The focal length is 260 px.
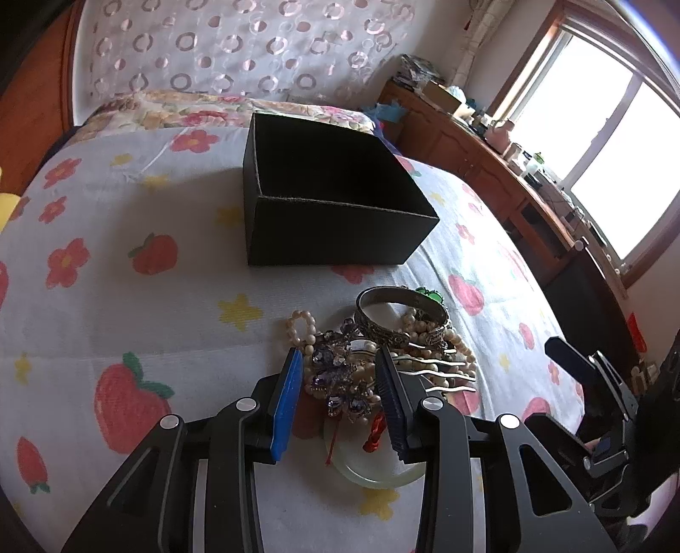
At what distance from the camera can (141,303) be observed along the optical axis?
0.400 feet

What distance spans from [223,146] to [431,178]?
0.986ft

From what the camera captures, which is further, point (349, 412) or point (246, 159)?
point (246, 159)

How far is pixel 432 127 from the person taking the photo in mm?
1430

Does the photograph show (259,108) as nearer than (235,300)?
No

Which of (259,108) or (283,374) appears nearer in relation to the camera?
(283,374)

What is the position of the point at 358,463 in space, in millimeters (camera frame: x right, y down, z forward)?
(11, 95, 120)

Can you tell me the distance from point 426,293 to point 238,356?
0.14 meters

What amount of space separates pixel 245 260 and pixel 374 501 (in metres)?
0.17

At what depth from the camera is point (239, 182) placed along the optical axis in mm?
207

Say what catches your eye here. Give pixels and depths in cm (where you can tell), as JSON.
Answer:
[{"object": "pale jade ring", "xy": [374, 464]}, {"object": "bed", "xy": [127, 298], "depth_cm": 11.9}, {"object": "silver bangle", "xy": [402, 317]}, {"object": "purple brooch", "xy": [341, 378], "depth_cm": 12.2}, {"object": "red cord", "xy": [376, 429]}, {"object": "open black box", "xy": [335, 204], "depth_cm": 13.7}]

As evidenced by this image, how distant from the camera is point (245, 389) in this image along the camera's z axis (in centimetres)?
12.3

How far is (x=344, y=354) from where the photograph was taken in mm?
131

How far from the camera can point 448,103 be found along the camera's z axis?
1.30 meters

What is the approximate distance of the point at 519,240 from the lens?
1089 mm

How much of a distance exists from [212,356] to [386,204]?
0.18 metres

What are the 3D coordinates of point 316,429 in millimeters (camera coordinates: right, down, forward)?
(-12, 74, 124)

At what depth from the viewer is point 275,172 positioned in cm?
22.2
